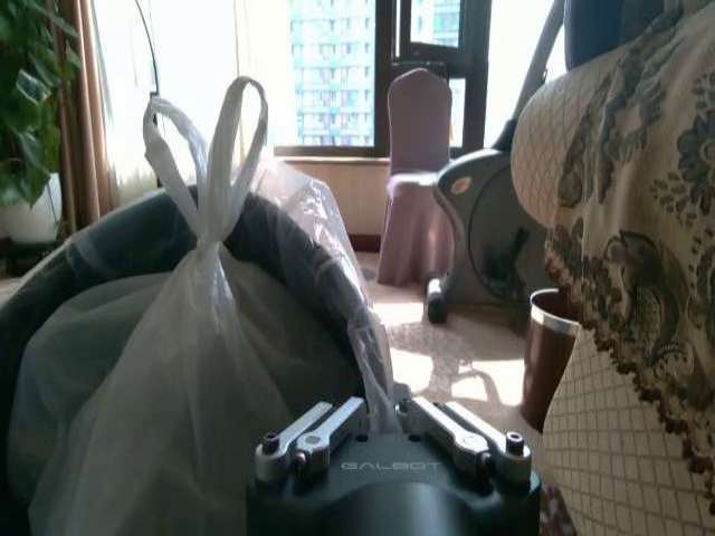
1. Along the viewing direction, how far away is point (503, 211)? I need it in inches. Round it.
About 62 in.
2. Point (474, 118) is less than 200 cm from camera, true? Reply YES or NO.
NO.
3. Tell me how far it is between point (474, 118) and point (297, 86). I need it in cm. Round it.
About 126 cm.
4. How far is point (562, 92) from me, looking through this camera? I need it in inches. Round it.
About 22 in.
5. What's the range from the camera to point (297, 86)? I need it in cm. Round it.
About 262 cm.
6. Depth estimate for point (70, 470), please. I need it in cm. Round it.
About 16 cm.
